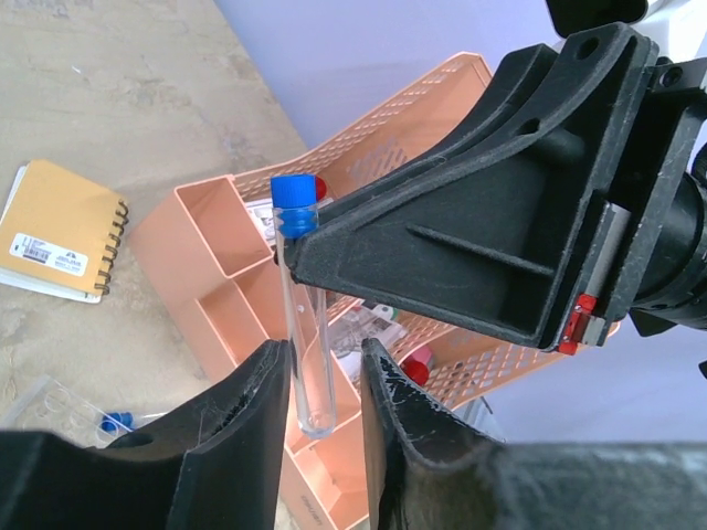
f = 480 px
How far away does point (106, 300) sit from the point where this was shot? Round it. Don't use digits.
Thirty-eight centimetres
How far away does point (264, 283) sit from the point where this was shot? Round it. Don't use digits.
Forty-three centimetres
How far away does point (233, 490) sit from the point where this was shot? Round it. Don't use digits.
Seven centimetres
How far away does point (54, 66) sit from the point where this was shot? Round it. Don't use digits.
Forty-four centimetres
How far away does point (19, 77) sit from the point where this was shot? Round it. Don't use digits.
Forty-one centimetres
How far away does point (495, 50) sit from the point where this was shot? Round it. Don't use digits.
Fifty-seven centimetres
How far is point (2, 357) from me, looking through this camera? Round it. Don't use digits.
Thirty-two centimetres
